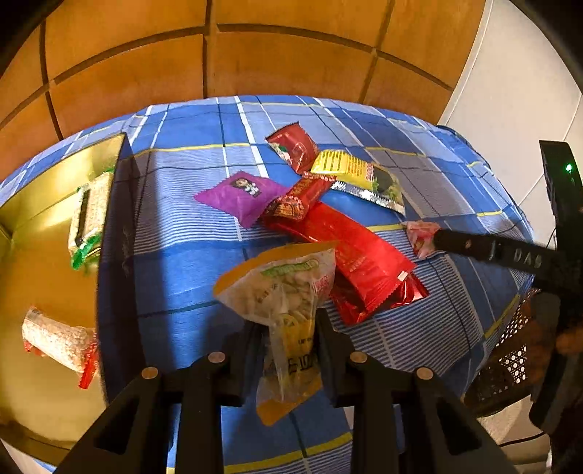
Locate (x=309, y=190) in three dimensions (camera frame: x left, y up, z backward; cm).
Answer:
(-2.0, 5.7, -19.2)

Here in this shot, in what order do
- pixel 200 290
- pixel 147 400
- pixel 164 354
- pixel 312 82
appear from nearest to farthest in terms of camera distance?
1. pixel 147 400
2. pixel 164 354
3. pixel 200 290
4. pixel 312 82

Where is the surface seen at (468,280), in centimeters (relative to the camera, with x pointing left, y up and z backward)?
(-20.7, -2.9, -19.4)

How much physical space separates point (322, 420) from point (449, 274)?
191 millimetres

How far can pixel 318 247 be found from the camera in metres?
0.113

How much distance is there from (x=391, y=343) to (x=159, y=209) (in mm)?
224

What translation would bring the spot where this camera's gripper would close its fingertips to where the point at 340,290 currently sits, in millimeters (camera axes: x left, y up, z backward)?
(-37, 11, -20)

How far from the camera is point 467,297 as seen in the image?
18.0 cm

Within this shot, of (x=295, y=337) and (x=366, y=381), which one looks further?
(x=295, y=337)

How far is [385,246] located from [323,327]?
0.099 m

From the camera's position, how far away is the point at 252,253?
169 mm

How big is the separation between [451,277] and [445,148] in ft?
1.456

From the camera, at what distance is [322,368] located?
8.3 cm

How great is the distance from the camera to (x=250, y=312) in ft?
0.303

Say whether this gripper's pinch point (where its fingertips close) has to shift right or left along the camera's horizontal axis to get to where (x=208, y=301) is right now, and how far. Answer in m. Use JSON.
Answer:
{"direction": "left", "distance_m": 0.052}

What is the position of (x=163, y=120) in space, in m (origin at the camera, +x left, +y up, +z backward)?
(0.199, 0.217, -0.276)

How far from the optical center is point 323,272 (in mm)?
107

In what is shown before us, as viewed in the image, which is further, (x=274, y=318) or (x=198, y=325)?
(x=198, y=325)

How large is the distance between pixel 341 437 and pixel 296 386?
70 millimetres

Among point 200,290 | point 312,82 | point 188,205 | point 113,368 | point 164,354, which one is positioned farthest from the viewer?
point 312,82

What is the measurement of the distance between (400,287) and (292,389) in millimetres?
113

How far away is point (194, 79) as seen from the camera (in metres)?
0.326

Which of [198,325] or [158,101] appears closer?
[198,325]

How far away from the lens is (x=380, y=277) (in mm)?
147

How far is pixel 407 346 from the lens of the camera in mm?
144

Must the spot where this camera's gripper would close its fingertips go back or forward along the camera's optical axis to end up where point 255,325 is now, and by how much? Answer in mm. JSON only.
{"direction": "back", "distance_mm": 37}

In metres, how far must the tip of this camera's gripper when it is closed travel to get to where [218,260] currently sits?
0.066
